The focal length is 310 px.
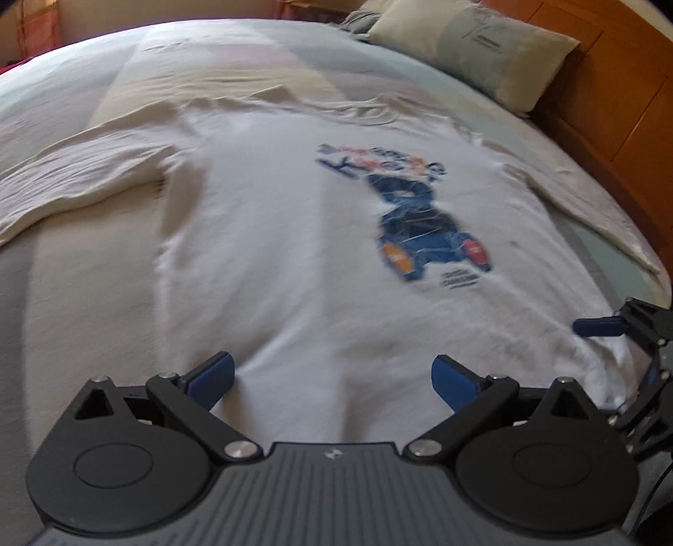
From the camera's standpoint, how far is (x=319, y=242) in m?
0.208

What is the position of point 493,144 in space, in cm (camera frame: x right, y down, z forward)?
(25.9, -22.6, 42.7)

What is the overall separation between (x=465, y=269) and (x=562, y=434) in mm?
186

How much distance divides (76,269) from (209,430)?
165mm

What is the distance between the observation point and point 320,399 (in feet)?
0.480

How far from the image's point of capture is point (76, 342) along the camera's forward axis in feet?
0.418

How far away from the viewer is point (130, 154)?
0.714ft

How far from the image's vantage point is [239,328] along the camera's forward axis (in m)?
0.160

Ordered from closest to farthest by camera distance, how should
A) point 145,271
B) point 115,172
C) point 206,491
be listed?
point 206,491
point 145,271
point 115,172

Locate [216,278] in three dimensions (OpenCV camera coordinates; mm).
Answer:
(-69, -3, 174)

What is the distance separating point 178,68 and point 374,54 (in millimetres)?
566

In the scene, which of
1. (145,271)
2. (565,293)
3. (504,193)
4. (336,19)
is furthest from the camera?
(336,19)

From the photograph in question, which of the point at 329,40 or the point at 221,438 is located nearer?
the point at 221,438

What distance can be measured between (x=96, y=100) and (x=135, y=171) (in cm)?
25.4

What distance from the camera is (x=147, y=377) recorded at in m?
0.131

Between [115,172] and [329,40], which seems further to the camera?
[329,40]

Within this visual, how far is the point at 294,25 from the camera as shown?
2.877ft

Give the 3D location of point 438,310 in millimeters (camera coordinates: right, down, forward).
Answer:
(69, 18, 199)

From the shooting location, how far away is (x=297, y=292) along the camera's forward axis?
18.2 cm

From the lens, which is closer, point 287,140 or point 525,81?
point 287,140

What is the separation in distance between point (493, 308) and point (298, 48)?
0.696 metres

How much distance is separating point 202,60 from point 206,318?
0.520 metres

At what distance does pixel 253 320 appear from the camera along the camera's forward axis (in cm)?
16.5
